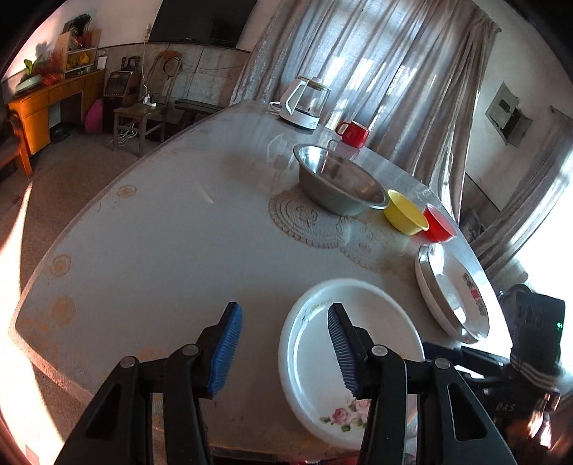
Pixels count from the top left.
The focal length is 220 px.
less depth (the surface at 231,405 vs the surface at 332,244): The surface at 231,405
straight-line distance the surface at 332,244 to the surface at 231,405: 21.9 centimetres
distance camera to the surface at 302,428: 12.5 centimetres
